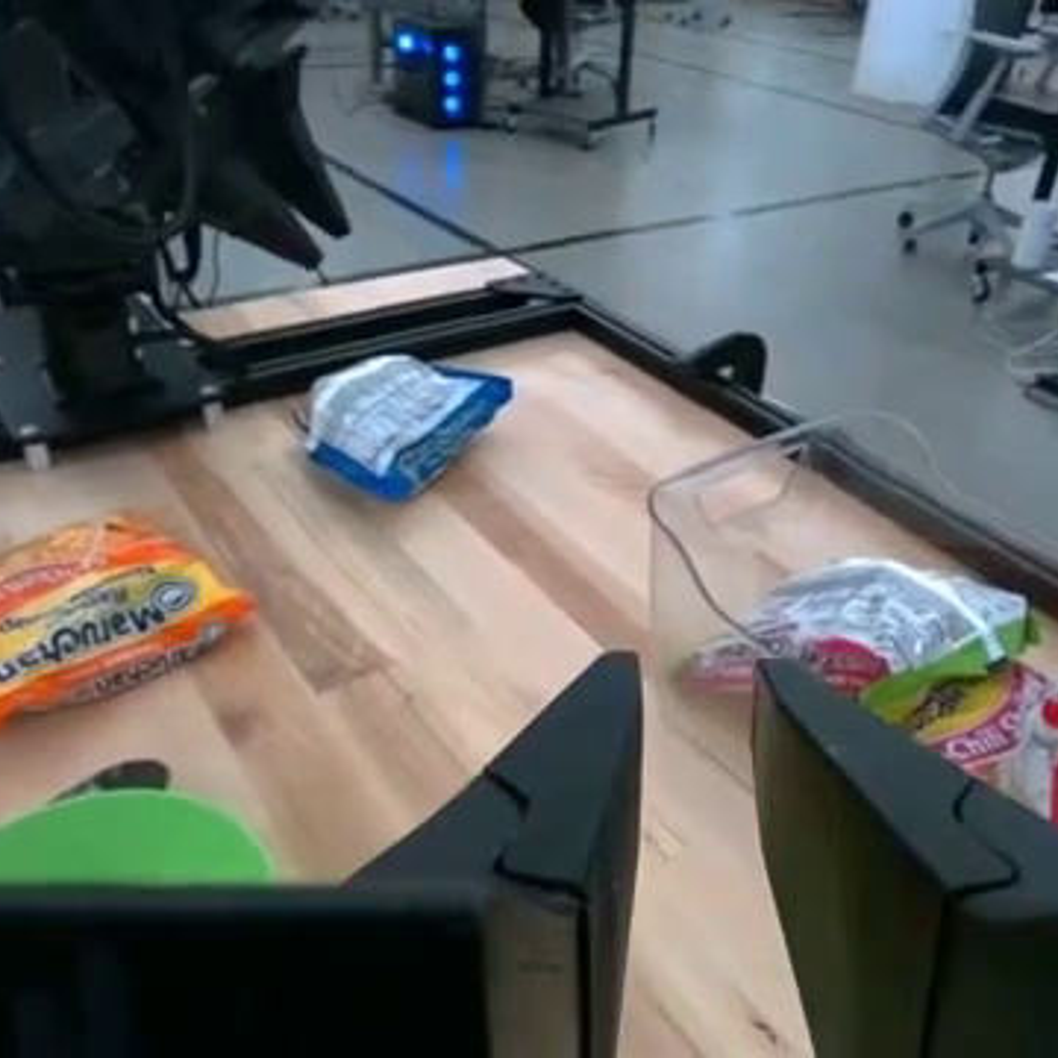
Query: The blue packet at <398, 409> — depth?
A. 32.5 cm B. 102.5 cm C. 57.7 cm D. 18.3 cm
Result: C
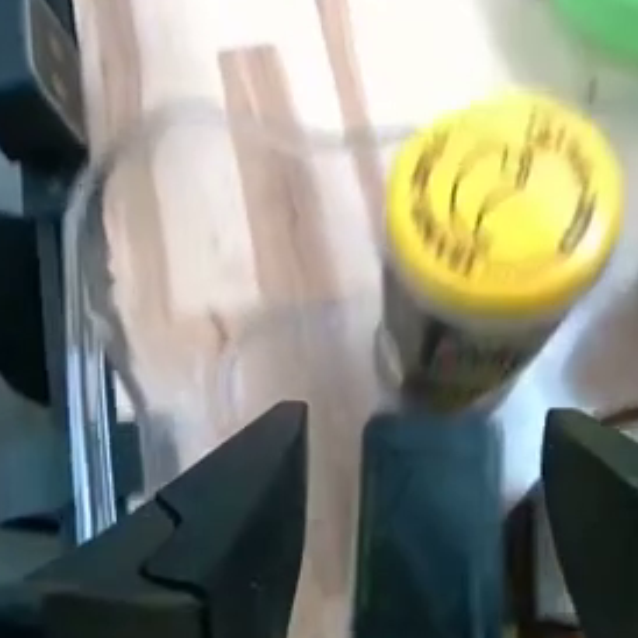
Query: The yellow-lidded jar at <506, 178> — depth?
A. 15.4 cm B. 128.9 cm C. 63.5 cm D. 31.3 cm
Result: A
